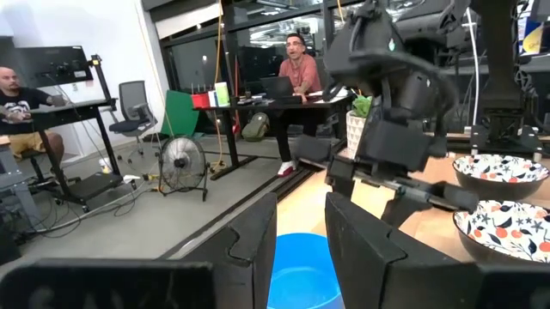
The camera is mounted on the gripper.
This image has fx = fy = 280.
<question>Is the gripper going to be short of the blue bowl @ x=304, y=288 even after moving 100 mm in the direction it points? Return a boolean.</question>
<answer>true</answer>
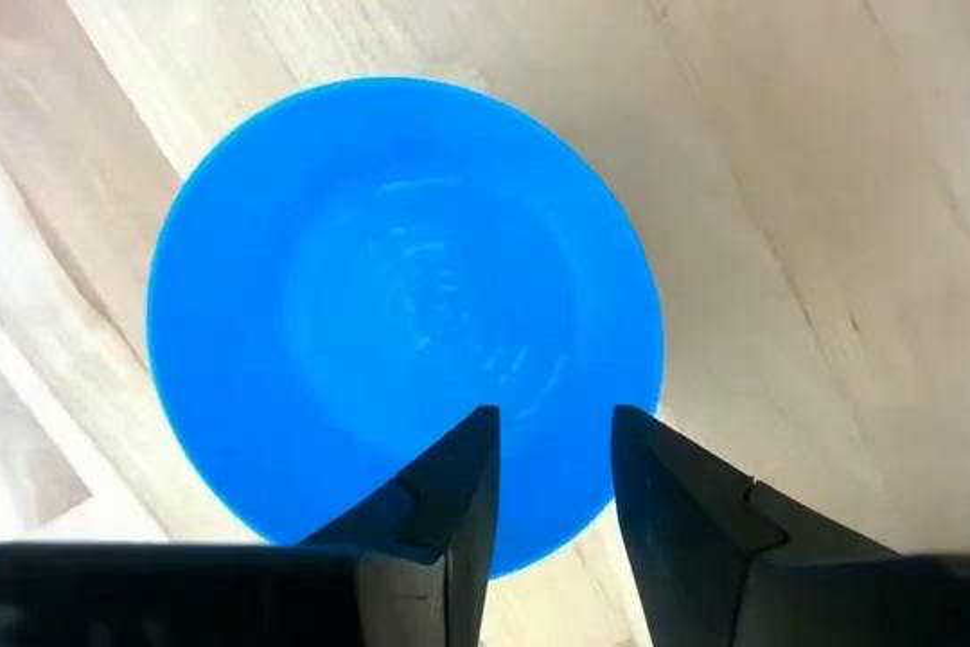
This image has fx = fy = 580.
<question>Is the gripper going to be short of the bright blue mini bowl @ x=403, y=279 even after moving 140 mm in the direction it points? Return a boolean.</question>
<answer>false</answer>
